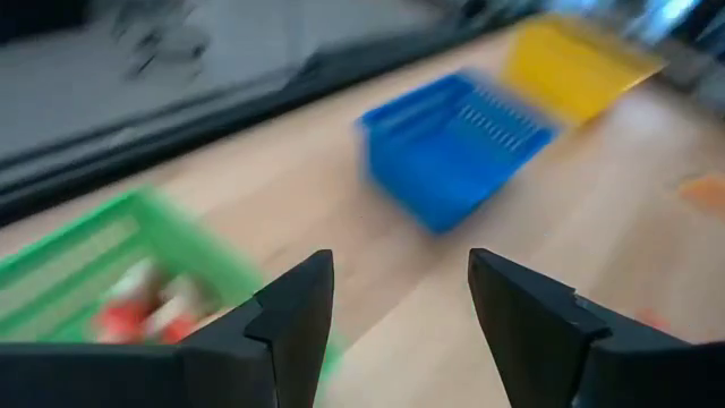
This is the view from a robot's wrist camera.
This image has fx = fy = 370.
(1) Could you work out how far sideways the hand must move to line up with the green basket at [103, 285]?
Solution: Estimate: 16.6 cm left.
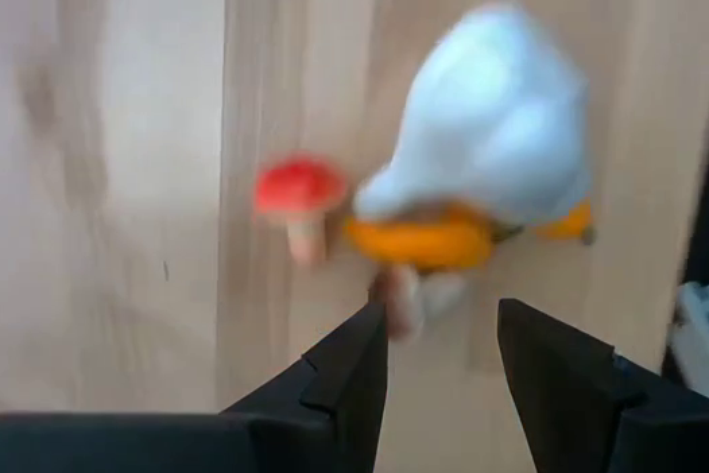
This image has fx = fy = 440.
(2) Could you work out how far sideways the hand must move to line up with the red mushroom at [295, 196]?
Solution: Estimate: 4.1 cm left.
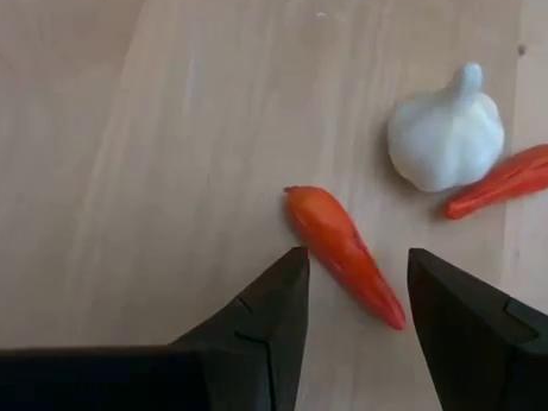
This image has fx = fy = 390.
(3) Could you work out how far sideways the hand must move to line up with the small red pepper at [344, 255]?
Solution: Estimate: 0.4 cm left.
